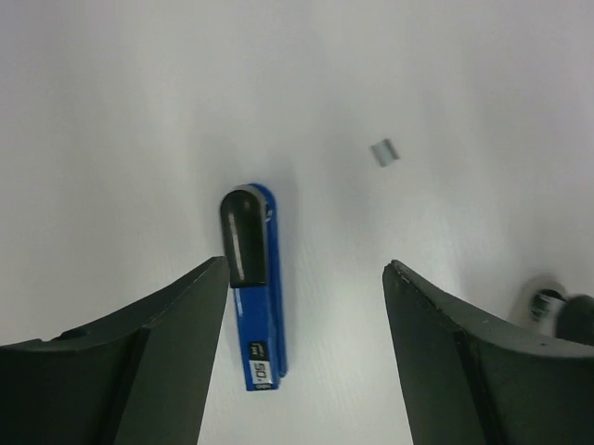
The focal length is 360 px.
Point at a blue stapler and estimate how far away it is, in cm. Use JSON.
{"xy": [248, 208], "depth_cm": 22.9}
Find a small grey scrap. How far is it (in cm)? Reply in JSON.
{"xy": [384, 152], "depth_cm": 28.6}
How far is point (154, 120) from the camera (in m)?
0.290
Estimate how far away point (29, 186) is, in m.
0.293
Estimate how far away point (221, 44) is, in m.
0.289
